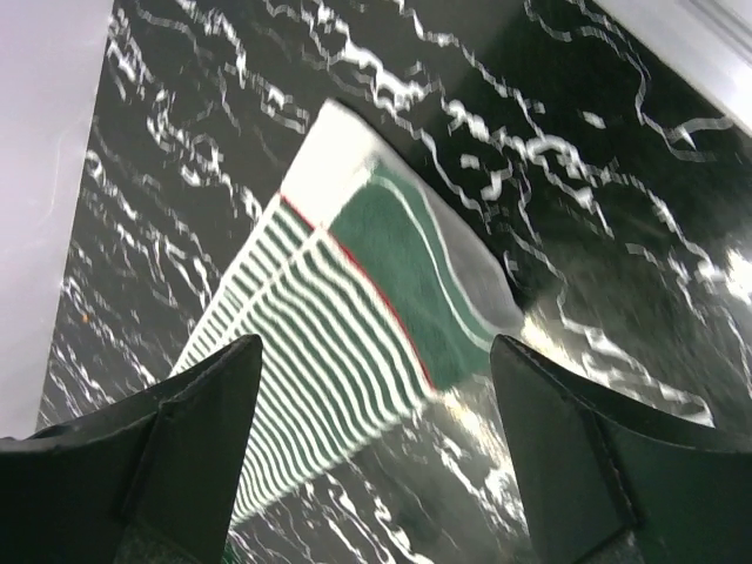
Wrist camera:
From the end effector fingertips to the striped towel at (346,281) it is 19.3 cm.
